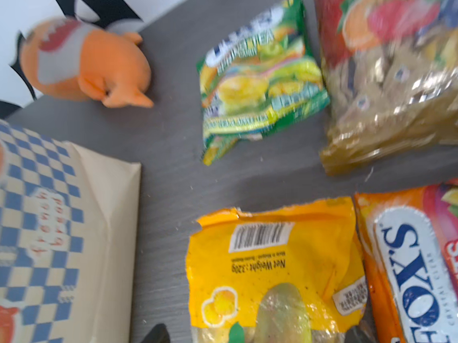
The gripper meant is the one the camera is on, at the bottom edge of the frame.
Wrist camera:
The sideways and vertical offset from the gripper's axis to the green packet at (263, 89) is 0.1 inches to the right and 1.9 inches up.
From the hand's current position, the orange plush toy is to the left.
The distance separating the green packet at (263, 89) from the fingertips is 8.2 inches.
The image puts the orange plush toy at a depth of 13.1 inches.
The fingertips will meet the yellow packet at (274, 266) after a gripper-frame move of 0.3 inches to the right, 1.1 inches down and 2.5 inches forward.
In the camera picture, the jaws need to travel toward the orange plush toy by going up.
